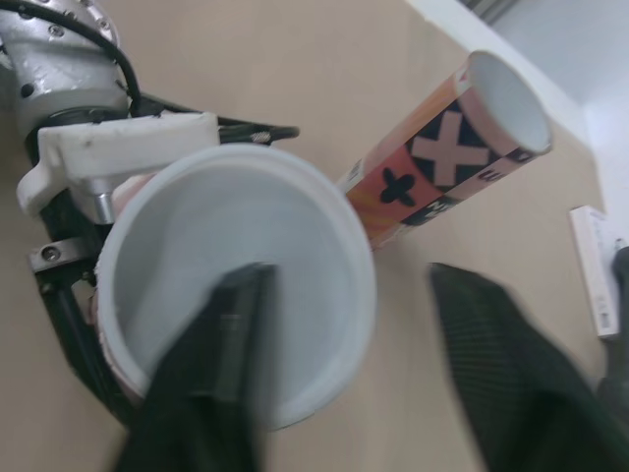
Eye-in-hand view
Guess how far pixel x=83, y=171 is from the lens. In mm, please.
Around 122 millimeters.
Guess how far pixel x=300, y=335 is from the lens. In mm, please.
Around 95 millimeters.
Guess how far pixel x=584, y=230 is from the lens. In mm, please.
Around 516 millimeters.
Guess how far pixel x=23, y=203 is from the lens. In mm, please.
Around 157 millimeters.
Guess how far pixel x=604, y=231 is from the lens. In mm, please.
Around 530 millimeters.
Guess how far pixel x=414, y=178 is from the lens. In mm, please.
Around 237 millimeters.
